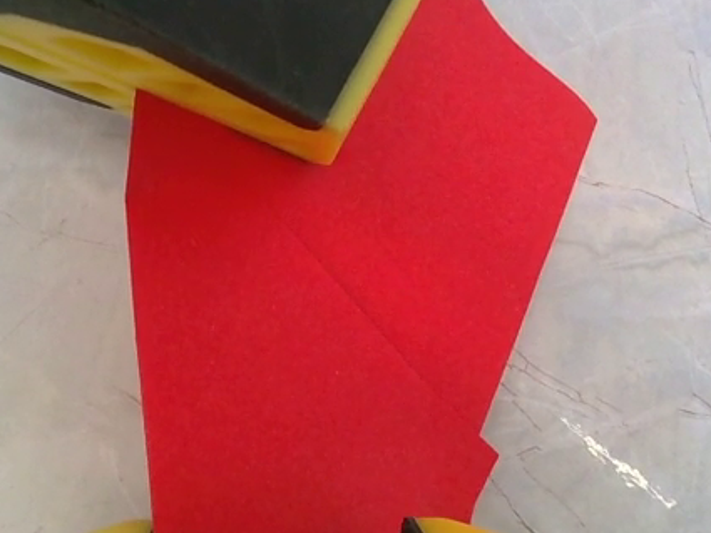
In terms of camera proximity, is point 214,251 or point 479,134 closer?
point 214,251

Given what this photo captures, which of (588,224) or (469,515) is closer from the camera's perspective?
(469,515)

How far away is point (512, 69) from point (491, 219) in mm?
44

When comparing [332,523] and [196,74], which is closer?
[196,74]

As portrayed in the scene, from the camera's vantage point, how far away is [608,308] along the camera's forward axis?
0.504 ft

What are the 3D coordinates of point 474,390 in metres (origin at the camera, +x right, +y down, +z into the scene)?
(0.024, 0.025, 0.135)

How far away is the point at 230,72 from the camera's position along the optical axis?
0.062 meters

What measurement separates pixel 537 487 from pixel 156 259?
0.285 feet

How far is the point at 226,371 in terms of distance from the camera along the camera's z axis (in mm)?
103

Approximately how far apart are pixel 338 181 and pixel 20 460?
0.078m

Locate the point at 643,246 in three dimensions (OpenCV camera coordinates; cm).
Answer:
(6.7, -0.4, 16.3)

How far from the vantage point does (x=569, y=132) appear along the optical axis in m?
0.170

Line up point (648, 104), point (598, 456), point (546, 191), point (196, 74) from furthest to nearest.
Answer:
point (648, 104) → point (546, 191) → point (598, 456) → point (196, 74)

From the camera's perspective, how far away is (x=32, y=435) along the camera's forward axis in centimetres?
11.2

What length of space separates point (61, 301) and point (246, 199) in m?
0.048

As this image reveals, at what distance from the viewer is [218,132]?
96 millimetres

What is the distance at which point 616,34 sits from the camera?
192 millimetres

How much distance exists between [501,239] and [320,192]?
4.7 centimetres

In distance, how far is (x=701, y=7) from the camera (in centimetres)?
20.5

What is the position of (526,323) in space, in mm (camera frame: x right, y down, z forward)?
(36, 12, 147)

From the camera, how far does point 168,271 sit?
0.321ft

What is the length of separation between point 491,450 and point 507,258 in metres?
0.042

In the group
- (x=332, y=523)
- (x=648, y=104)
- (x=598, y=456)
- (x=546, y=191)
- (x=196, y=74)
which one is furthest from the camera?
(x=648, y=104)
